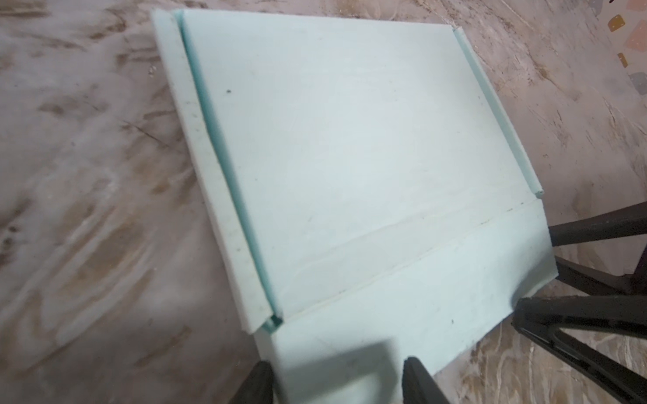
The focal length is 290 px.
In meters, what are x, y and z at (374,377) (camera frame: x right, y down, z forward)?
(0.016, 0.051, 0.090)

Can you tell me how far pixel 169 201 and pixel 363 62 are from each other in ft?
0.320

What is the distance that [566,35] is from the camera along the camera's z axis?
0.373m

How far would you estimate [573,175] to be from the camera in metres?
0.262

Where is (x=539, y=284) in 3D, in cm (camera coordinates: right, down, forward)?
(10.8, 3.9, 14.1)

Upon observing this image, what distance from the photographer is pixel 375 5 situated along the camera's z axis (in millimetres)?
222

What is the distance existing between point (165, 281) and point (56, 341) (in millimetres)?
33

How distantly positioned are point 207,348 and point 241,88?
0.087 metres

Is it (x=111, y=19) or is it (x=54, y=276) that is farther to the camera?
(x=111, y=19)

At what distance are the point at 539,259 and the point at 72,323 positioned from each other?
0.640ft

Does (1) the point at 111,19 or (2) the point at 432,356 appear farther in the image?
(1) the point at 111,19

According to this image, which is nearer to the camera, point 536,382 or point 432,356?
point 432,356

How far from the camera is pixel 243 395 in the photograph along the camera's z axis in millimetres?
78

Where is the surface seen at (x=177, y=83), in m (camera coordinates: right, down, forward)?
(-0.044, -0.034, 0.094)

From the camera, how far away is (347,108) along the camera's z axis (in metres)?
0.117

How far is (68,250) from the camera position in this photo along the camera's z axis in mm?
103

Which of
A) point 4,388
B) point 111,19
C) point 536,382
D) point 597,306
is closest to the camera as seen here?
point 4,388

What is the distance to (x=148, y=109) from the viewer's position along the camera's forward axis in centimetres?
13.0

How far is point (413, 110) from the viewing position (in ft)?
0.437

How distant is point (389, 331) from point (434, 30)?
15.0 centimetres

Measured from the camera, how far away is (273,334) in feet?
0.257

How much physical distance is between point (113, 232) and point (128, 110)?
0.158 ft

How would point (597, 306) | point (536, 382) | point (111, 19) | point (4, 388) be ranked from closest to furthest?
1. point (4, 388)
2. point (597, 306)
3. point (111, 19)
4. point (536, 382)
